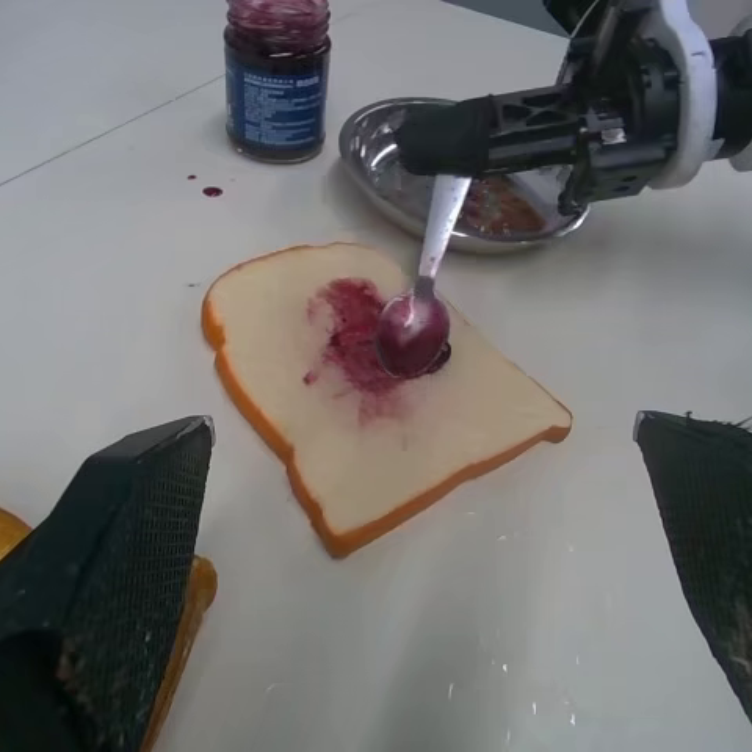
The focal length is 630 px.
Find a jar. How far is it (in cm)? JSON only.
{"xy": [276, 39], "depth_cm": 31.0}
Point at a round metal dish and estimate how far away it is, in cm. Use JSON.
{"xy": [401, 195], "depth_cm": 34.9}
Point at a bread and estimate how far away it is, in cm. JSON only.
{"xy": [373, 445], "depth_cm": 22.0}
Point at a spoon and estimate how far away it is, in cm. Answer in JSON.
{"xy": [412, 328], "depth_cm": 23.4}
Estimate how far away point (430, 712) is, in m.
0.175
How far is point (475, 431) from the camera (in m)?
0.230
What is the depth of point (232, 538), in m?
0.203
